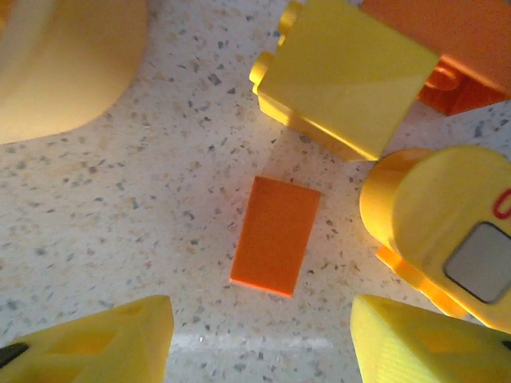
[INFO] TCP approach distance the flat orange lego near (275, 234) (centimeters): 0.6
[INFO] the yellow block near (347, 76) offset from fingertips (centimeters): 2.3 right, 6.4 up and 2.0 forward
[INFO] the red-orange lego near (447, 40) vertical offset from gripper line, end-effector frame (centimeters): 7.3 up
